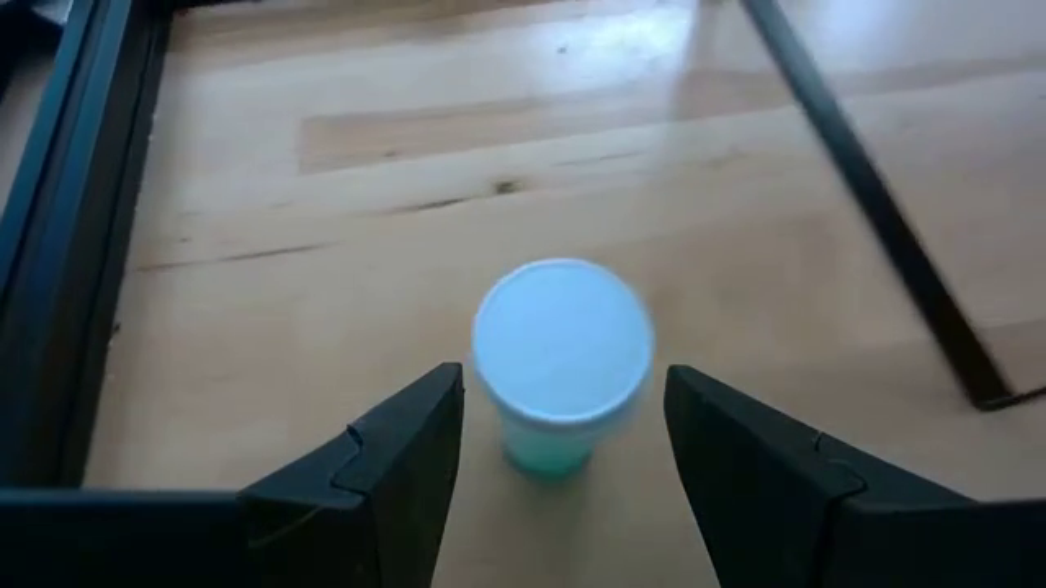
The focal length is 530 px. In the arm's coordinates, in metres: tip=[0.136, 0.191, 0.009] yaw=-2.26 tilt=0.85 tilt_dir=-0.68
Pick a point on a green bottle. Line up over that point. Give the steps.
Green bottle: pixel (556, 368)
Going straight down, the gripper lands at: (575, 390)
Offset right in the image ≈ -0.005 m
Offset up in the image ≈ -0.008 m (as if seen from straight overhead; perspective puts the point's pixel above the landing spot)
Image right, in the arm's axes = (cos(yaw), sin(yaw)) = (cos(-2.26), sin(-2.26)) = (-0.636, -0.772)
Image up, in the arm's axes = (-sin(yaw), cos(yaw)) = (0.772, -0.636)
Move = offset right × image right + offset up × image up = -0.005 × (-0.636, -0.772) + (-0.008) × (0.772, -0.636) = (-0.003, 0.009) m
Target = tip + move = (0.136, 0.191) + (-0.003, 0.009) = (0.133, 0.200) m
Distance to move = √((-0.003)² + 0.009²) = 0.009 m
Lined up before the move (within 0.02 m)? 0.009 < 0.02, so yes
